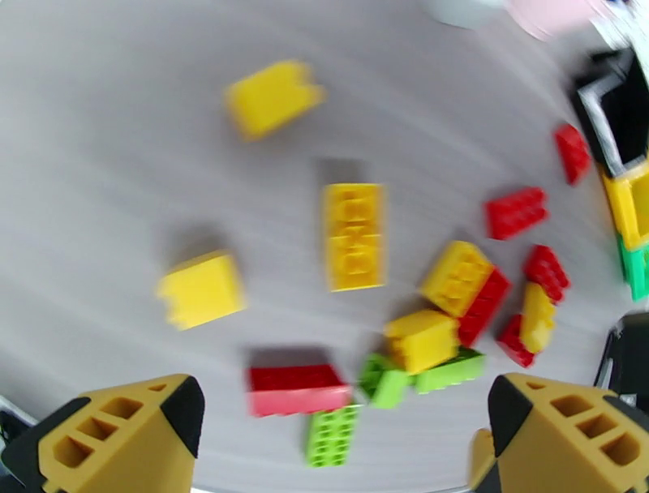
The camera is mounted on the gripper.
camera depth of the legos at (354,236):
0.207 m
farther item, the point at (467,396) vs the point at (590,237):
the point at (590,237)
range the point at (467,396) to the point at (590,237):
0.254 m
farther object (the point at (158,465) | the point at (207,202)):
the point at (207,202)
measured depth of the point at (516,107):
0.272 m
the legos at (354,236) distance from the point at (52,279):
0.207 m
